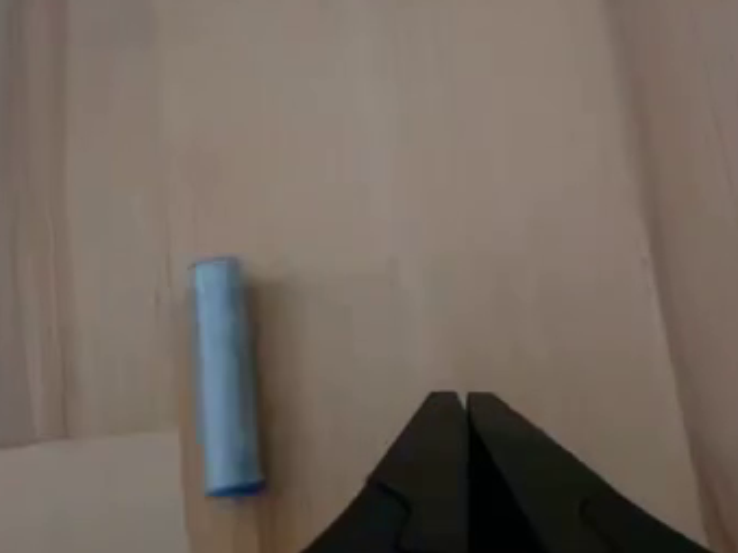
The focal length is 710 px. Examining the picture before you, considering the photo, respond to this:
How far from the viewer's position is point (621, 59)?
13.7 cm

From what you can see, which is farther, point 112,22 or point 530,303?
point 112,22

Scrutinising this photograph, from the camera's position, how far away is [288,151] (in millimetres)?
142

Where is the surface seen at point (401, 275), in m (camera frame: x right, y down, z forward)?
(0.006, 0.000, 0.134)

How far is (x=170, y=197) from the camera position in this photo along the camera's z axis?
144 millimetres

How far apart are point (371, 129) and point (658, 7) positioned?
6.1 centimetres

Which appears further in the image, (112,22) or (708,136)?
(112,22)

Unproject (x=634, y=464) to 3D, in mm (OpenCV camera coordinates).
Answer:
(46, 33, 120)

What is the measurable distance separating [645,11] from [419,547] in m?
0.12

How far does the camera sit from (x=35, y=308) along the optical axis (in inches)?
5.61

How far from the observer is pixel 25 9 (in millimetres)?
158

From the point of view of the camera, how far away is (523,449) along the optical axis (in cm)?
8.1

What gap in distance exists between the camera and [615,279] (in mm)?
128

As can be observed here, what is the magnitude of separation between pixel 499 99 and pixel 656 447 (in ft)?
0.23

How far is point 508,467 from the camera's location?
0.253 ft

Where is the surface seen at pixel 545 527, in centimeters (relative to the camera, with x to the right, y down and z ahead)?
(1.6, 2.3, 6.3)

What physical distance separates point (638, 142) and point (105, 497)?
0.12 metres

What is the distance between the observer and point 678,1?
13.8 centimetres
